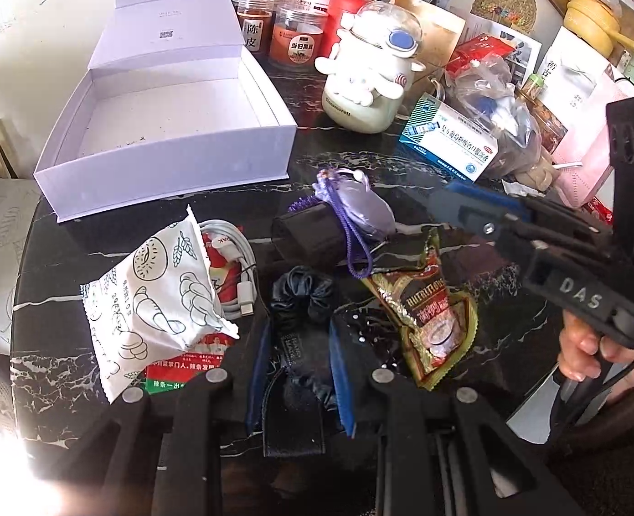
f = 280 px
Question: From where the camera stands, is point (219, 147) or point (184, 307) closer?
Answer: point (184, 307)

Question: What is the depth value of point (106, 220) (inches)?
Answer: 7.3 in

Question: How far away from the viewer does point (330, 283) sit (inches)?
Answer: 4.7 in

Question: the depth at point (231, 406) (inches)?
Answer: 2.7 in

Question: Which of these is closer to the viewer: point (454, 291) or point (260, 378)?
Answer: point (260, 378)

